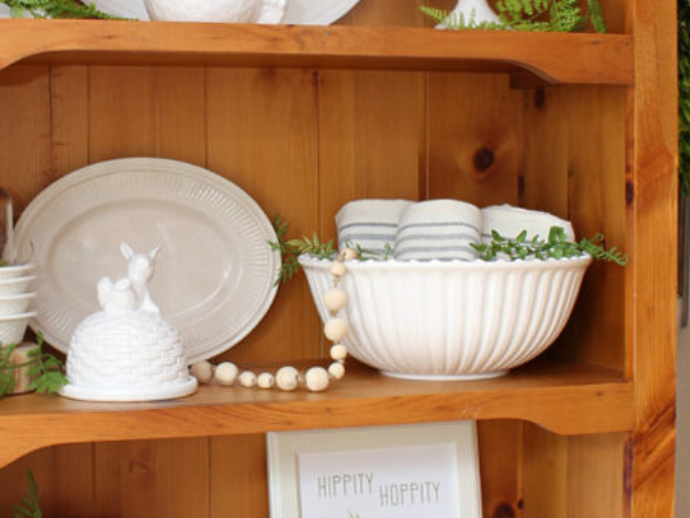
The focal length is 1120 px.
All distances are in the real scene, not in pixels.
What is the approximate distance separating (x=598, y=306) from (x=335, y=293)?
37cm

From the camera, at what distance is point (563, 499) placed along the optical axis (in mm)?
1581

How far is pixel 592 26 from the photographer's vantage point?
1.49m

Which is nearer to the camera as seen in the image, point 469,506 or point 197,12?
point 197,12

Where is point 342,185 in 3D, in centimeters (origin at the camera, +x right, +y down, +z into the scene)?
(0, -10, 159)

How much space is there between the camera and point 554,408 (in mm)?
1365

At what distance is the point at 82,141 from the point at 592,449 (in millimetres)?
780

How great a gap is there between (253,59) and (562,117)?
45cm

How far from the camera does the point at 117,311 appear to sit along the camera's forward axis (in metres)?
1.28

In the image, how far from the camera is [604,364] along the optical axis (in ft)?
4.87

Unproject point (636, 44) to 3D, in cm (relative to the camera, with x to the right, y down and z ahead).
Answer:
(35, -26, 137)

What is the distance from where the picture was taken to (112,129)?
1477 mm

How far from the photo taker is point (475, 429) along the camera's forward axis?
1.62m

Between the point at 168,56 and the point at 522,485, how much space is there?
32.7 inches

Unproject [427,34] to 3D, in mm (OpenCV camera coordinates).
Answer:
(95, -259, 1296)

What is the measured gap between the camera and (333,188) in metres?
1.59

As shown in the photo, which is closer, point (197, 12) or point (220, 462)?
point (197, 12)

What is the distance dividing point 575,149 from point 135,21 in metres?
0.64

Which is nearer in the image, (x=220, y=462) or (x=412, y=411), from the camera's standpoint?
(x=412, y=411)

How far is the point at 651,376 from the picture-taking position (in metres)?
1.40

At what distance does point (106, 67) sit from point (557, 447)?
808 millimetres
